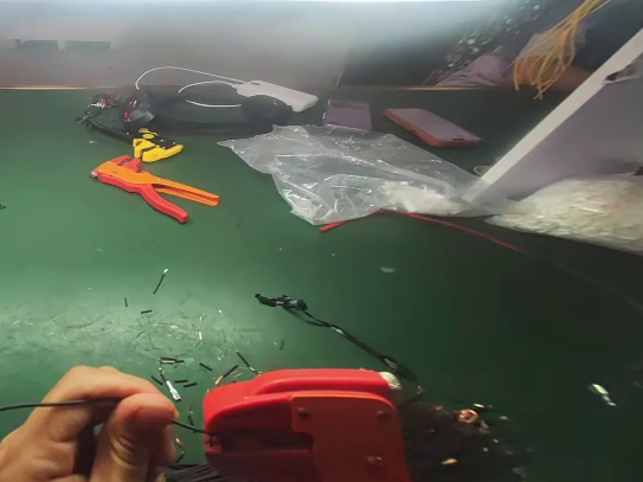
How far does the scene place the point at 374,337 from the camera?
398mm

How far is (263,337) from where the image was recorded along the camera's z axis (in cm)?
35.9

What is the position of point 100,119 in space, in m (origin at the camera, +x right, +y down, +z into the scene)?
(-0.356, -0.280, 0.558)

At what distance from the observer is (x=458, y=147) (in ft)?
2.601

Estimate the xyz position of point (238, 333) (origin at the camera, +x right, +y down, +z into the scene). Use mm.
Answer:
(-69, 108, 351)

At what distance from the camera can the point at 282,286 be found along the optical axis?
1.338 ft

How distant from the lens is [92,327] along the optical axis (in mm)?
298

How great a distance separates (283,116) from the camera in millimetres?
658

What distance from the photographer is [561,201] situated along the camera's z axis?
1.883ft

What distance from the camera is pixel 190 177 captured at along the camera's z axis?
0.488 m

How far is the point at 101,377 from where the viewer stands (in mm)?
137

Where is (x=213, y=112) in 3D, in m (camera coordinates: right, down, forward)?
(-0.165, -0.299, 0.634)

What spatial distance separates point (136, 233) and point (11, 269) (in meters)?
0.144
